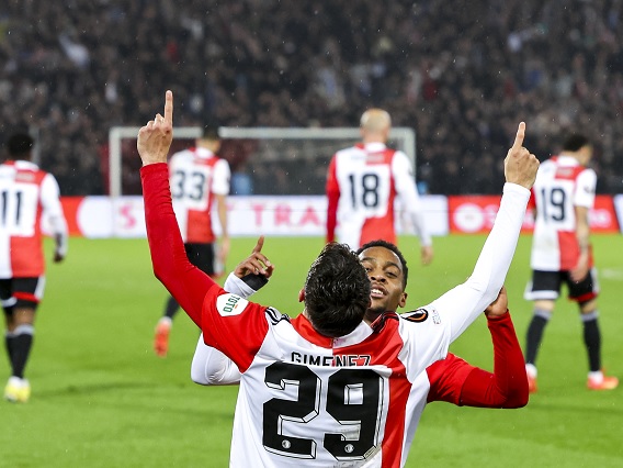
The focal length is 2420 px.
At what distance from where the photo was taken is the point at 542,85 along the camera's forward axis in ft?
200

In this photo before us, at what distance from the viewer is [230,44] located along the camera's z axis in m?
62.3

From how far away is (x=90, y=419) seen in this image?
16.5 metres

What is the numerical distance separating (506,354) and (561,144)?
49.3m

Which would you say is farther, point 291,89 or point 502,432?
point 291,89

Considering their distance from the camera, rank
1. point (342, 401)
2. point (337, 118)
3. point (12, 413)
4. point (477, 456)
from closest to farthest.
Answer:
point (342, 401)
point (477, 456)
point (12, 413)
point (337, 118)

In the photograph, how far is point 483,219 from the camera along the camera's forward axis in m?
48.8

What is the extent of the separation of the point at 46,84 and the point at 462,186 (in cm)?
1070

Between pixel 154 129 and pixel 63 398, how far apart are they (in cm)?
1115

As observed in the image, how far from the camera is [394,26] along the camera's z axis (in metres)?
63.5

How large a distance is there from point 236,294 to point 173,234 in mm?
478

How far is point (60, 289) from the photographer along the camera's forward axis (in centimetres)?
3268

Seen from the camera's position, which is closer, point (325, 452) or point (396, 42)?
point (325, 452)

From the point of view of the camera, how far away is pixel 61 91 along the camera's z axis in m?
58.2

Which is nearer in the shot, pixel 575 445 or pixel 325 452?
pixel 325 452

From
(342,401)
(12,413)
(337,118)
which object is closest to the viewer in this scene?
(342,401)

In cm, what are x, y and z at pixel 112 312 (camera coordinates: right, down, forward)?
(-230, 91, 2798)

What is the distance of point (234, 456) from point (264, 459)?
0.78ft

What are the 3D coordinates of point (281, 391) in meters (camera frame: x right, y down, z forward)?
(-0.08, 0.44, 6.80)

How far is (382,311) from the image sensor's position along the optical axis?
28.5 feet

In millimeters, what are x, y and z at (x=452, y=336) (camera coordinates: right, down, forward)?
(420, 305, 7189)

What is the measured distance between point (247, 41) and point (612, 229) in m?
16.1

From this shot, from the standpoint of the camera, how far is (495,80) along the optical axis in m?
60.6
